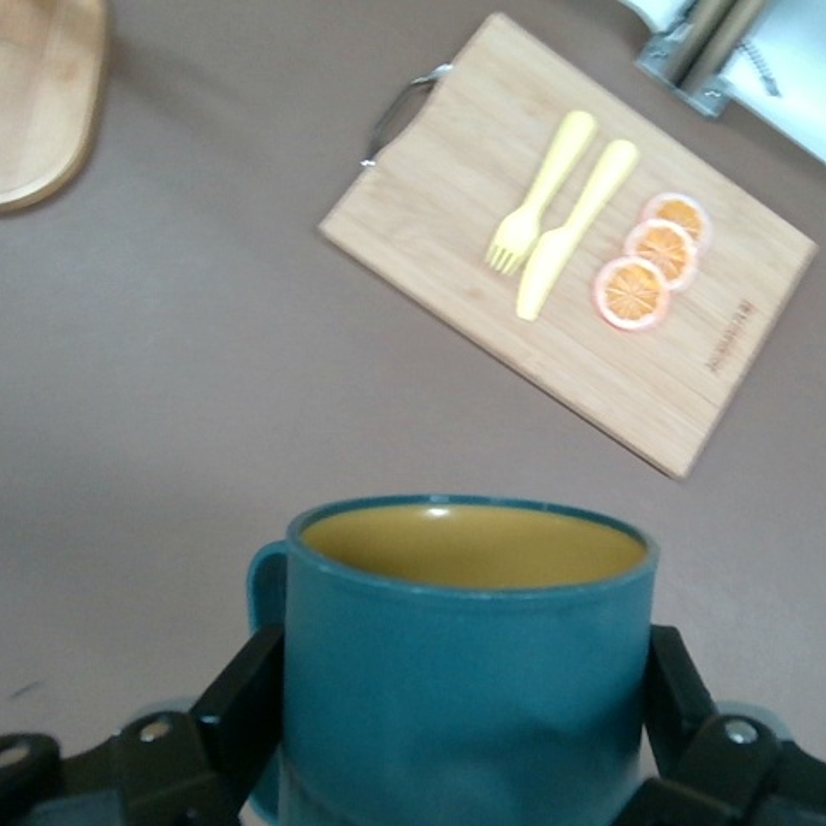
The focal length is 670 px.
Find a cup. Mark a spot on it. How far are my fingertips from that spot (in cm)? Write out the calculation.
Where the fingertips would meet: at (467, 672), depth ≈ 16.4 cm
Cup: at (467, 632), depth ≈ 10.6 cm
Ahead = object depth - fingertip depth = 10.6 - 16.4 = -5.8 cm
Right of the fingertips ≈ 0.4 cm
Down from the fingertips ≈ -2.9 cm
Straight-line distance = √(ahead² + right² + down²) = √((-5.8)² + 0.4² + (-2.9)²) = 6.5 cm
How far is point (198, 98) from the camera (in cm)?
49.9
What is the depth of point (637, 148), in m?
0.54
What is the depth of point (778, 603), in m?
0.52
